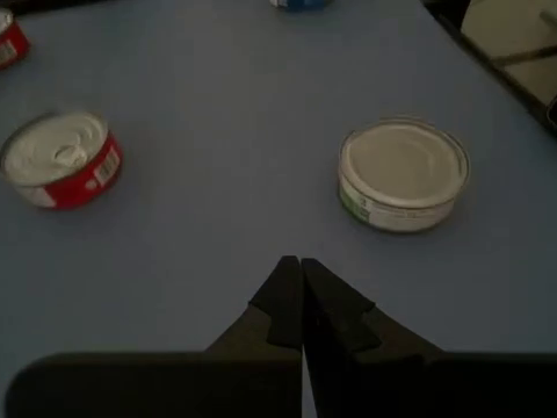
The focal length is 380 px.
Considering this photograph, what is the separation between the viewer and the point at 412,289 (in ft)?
0.756

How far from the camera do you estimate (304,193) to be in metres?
0.278

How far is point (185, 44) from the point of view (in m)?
0.409

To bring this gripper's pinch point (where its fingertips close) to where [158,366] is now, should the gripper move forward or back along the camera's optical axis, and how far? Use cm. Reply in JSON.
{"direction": "back", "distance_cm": 7.5}

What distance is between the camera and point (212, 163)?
30.2 centimetres

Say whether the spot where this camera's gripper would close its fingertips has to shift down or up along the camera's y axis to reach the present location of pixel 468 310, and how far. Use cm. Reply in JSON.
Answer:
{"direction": "down", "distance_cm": 4.0}

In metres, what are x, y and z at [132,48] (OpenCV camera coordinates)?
(-0.162, -0.179, 0.414)

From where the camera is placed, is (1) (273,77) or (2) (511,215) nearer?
(2) (511,215)

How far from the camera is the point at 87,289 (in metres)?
0.242

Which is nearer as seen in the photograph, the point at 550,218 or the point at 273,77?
the point at 550,218

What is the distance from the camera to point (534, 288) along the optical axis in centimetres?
22.6

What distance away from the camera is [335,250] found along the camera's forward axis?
24.9cm

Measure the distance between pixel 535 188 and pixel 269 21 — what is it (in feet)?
1.042

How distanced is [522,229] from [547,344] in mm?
76

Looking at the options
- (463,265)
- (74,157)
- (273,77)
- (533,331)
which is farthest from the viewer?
(273,77)

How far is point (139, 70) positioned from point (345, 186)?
0.265m

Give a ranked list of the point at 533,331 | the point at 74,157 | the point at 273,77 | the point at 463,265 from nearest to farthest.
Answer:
1. the point at 533,331
2. the point at 463,265
3. the point at 74,157
4. the point at 273,77

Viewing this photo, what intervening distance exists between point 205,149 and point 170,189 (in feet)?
0.158

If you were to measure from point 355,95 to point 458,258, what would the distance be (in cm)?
17.2

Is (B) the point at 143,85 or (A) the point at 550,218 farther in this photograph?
(B) the point at 143,85

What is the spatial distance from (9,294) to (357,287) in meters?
0.228

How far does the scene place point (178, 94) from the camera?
1.174 feet

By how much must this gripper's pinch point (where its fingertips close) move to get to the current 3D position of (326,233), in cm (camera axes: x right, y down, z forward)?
(2.5, -0.3, 14.7)

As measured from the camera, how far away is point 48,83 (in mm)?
385

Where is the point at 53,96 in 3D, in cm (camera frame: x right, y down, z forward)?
(-22.5, -11.2, 37.0)

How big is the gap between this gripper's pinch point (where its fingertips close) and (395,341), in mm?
49

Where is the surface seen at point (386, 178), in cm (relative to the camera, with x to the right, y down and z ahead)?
(7.0, -2.0, 24.3)
